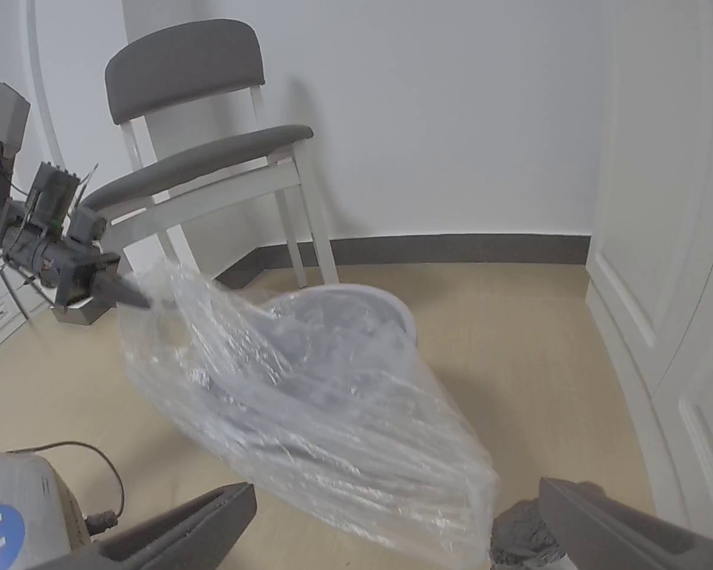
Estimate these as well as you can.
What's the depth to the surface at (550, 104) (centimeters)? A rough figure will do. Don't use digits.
Sixty-three centimetres
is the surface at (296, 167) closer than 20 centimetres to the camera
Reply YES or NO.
NO
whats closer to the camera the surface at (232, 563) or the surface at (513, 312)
The surface at (232, 563)
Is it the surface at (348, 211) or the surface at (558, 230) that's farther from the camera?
The surface at (348, 211)
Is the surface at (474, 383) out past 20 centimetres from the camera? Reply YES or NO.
YES
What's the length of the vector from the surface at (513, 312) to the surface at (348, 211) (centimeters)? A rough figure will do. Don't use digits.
Fifty-nine centimetres
